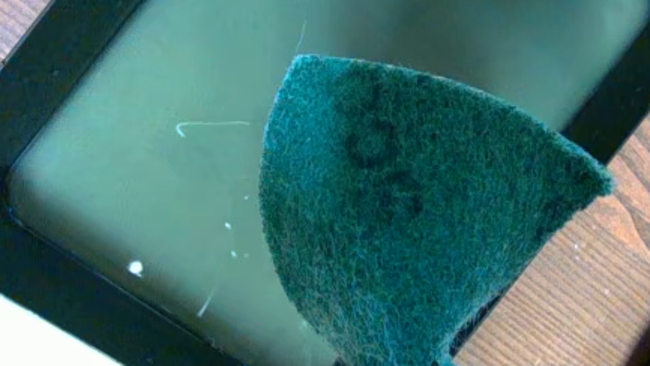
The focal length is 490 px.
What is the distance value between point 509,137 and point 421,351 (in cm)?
3.6

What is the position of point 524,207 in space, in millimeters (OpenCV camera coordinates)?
(31, 4, 72)

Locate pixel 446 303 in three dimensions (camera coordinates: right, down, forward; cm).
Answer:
(1.8, 1.8, 7.0)

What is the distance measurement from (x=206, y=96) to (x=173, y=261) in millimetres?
71

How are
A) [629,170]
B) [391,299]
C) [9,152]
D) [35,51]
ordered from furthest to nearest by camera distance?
[629,170]
[9,152]
[35,51]
[391,299]

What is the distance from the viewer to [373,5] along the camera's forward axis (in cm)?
20.9

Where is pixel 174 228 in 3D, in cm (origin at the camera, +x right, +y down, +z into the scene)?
(-6.2, 2.0, 21.4)

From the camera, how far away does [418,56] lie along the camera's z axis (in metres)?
0.212

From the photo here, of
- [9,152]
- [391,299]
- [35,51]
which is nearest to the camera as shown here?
[391,299]

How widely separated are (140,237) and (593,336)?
22.8 centimetres

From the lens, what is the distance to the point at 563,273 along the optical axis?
233 millimetres

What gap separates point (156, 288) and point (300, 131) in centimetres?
16.1

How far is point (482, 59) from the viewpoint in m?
0.215

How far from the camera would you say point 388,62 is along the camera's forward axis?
0.696 feet

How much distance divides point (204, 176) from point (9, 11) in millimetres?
93

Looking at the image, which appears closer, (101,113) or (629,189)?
(101,113)

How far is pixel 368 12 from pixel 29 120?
137 mm

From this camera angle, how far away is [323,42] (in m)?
0.210

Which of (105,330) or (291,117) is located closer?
(291,117)

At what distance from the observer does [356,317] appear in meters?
0.073

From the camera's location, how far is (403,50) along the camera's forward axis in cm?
21.2

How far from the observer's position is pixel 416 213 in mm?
72

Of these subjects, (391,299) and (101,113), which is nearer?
(391,299)
